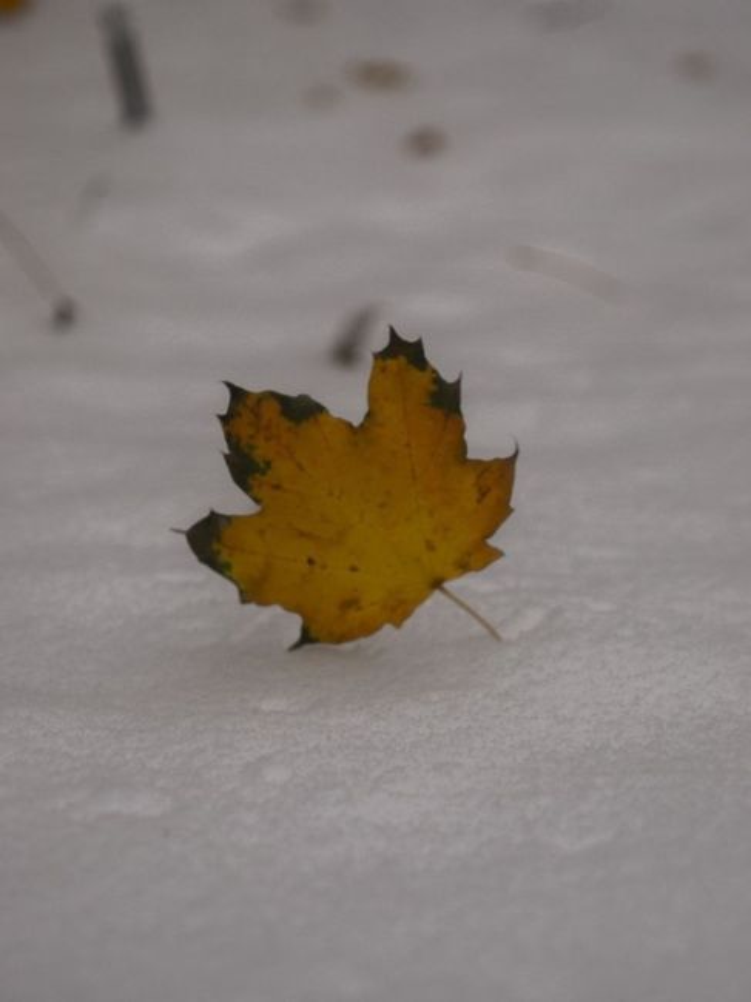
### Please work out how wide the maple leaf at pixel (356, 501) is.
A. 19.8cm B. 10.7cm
B

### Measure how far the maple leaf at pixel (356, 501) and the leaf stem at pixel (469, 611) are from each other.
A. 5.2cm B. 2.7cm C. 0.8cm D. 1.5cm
A

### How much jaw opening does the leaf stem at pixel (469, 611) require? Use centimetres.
0.2cm.

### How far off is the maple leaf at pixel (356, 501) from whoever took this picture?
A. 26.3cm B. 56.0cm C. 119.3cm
B

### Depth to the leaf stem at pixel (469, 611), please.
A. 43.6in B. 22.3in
B

